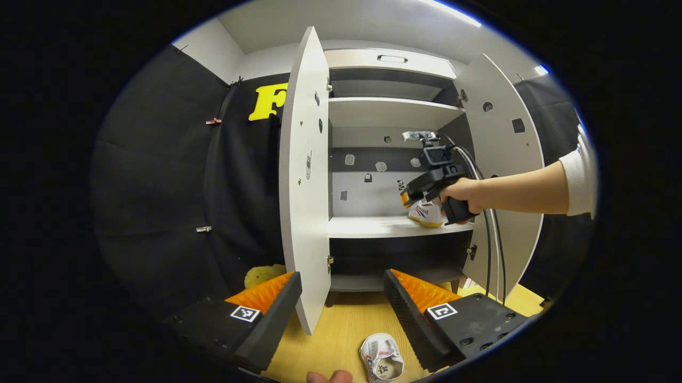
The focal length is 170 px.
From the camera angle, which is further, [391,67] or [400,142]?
[400,142]

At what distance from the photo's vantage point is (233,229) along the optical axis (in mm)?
804

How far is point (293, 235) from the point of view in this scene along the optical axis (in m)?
0.208

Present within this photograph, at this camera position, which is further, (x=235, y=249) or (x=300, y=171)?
(x=235, y=249)

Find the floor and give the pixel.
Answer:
[341, 335]

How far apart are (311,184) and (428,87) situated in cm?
68.3

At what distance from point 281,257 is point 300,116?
891 millimetres

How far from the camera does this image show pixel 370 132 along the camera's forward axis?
27.75 inches

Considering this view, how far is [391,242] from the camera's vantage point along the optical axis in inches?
27.75

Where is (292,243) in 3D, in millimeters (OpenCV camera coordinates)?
(-61, 73, 200)

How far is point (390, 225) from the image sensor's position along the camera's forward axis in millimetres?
535

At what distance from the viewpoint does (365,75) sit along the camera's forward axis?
1.637 feet

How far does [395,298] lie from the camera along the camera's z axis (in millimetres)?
102

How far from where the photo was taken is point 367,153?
28.08 inches

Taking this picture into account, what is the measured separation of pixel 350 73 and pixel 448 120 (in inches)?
16.93

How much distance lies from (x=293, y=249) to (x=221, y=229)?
83.9 centimetres

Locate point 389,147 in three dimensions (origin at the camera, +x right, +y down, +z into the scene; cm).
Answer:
(21.4, -22.8, 70.4)
